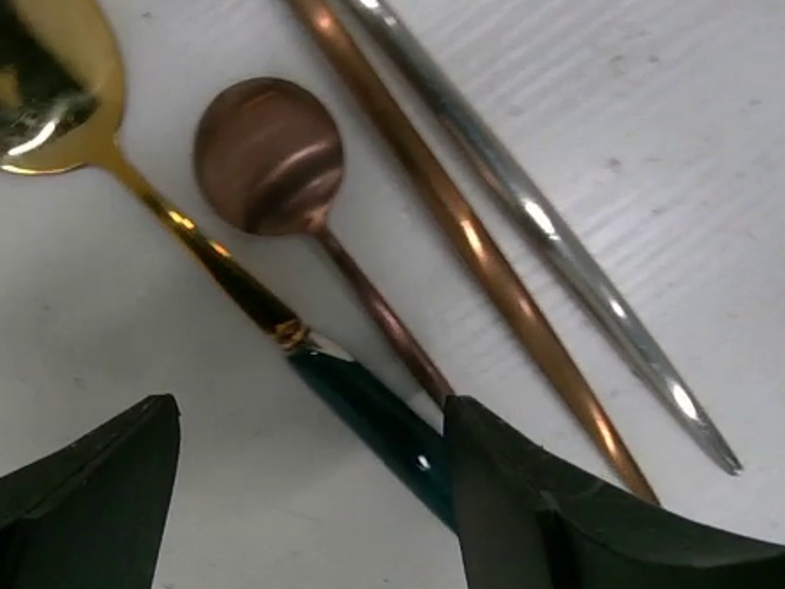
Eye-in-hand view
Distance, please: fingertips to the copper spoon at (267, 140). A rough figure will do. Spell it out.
Six centimetres
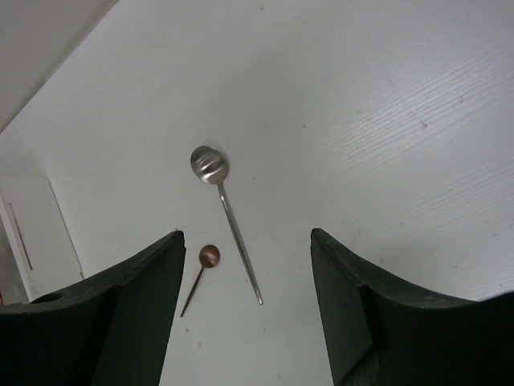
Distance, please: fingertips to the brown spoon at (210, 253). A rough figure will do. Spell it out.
Twenty-nine centimetres
